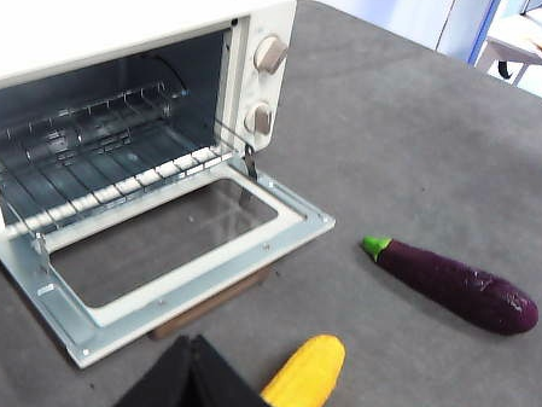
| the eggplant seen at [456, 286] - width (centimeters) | 4 |
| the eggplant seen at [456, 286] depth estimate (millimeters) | 511 |
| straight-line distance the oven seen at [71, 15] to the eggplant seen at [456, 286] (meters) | 0.43 |
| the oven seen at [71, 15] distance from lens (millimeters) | 479 |
